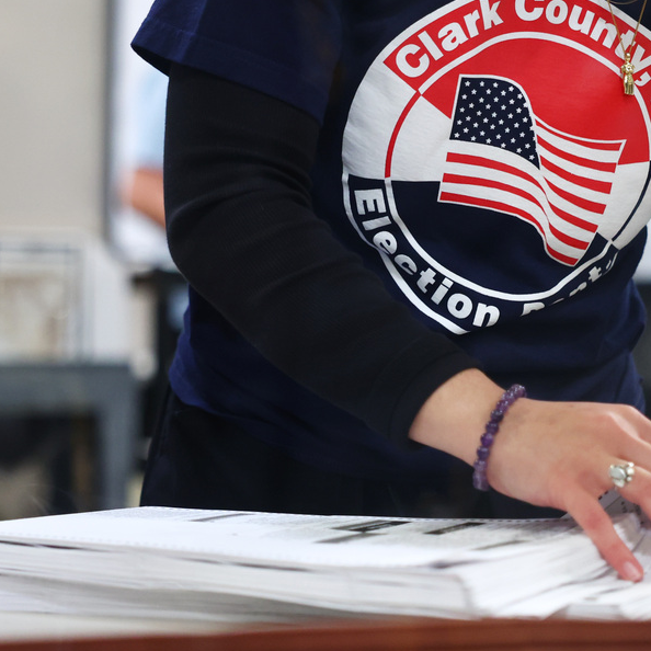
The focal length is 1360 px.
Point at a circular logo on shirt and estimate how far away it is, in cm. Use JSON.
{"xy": [513, 151], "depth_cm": 90.1}
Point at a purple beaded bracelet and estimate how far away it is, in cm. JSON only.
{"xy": [493, 432], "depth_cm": 76.2}
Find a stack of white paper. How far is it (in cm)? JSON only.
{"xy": [253, 567], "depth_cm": 68.9}
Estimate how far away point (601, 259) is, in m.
0.94
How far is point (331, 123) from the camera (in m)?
0.90
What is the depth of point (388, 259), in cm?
91.0
